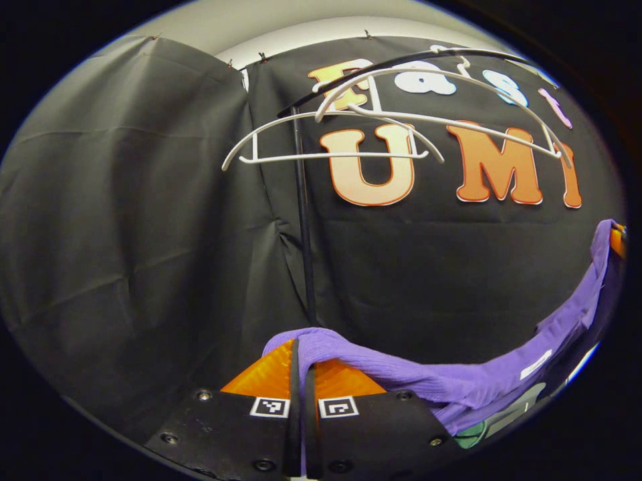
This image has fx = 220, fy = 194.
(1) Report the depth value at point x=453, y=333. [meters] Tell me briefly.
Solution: Depth: 0.593 m.
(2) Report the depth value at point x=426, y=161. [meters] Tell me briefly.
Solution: Depth: 0.561 m.
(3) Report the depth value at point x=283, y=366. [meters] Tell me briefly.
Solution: Depth: 0.102 m.
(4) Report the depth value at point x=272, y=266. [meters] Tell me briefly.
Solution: Depth: 0.777 m.
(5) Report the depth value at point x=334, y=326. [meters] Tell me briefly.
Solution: Depth: 0.814 m.
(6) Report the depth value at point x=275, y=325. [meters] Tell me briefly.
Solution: Depth: 0.755 m.
